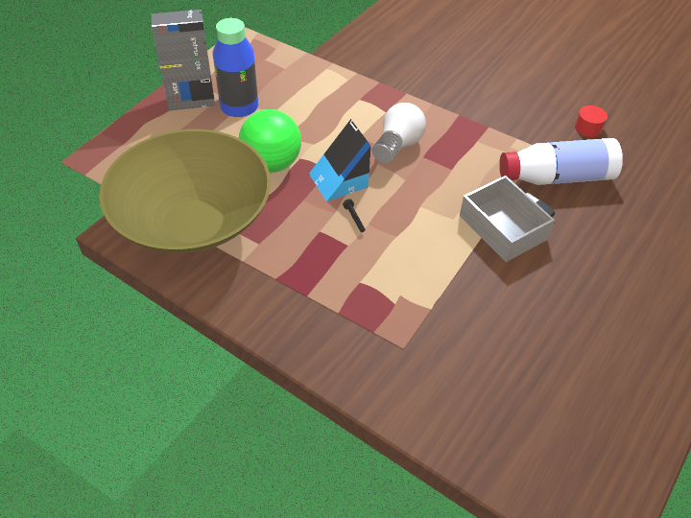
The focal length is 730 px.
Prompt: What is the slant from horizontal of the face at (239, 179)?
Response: approx. 44 deg

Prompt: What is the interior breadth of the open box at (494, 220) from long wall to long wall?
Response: approx. 51 millimeters

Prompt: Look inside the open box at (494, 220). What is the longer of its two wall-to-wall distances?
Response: approx. 69 millimeters

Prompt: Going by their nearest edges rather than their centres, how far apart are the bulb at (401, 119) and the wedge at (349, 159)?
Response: approx. 17 millimeters

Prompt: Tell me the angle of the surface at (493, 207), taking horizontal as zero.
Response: approx. 0 deg

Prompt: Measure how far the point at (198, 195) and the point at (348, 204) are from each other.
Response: approx. 158 millimeters

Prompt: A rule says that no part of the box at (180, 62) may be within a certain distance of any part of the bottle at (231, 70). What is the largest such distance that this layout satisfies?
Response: approx. 5 millimeters

